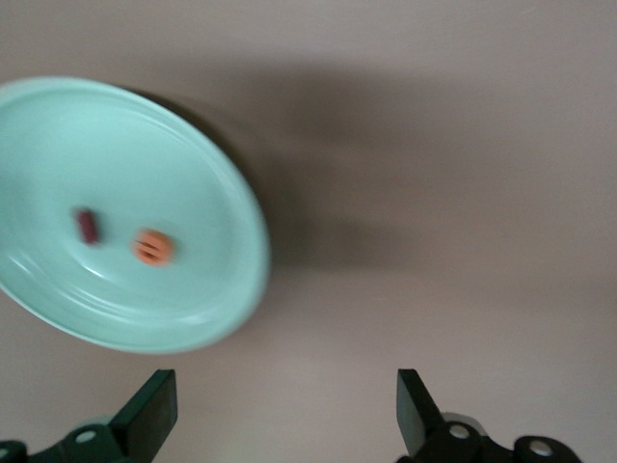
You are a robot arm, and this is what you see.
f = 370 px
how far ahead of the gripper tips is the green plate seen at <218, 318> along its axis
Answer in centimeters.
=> 11.5 cm.
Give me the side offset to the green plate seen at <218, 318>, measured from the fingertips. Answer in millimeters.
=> 60 mm to the left.
